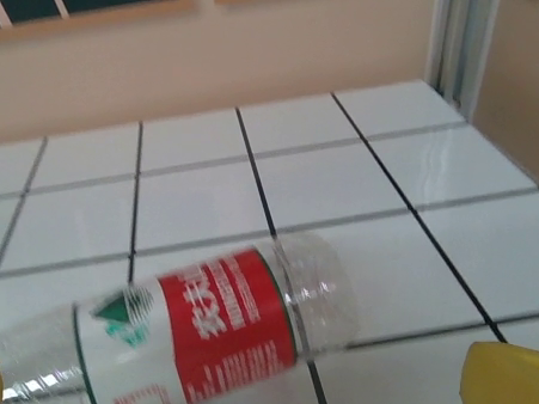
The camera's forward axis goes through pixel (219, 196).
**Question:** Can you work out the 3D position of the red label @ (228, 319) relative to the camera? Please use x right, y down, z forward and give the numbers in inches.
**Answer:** [0.2, 2.1, 8.1]

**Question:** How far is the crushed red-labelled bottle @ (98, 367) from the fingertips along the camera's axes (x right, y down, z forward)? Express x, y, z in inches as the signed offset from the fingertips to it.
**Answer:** [-2.0, 1.4, 4.0]

